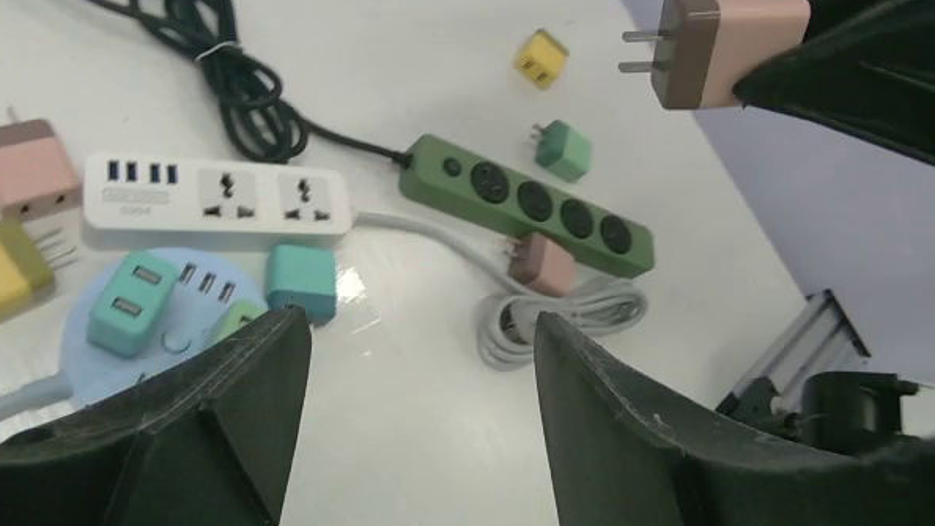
If you packed items into a bag while scanning the picture left to right, would the green power strip at (x=447, y=178) go in after the teal charger at (x=125, y=312)? yes
If the robot pushed the teal charger at (x=125, y=312) sideways toward the green power strip at (x=447, y=178), would it push to the right or left, as seen by the camera? right
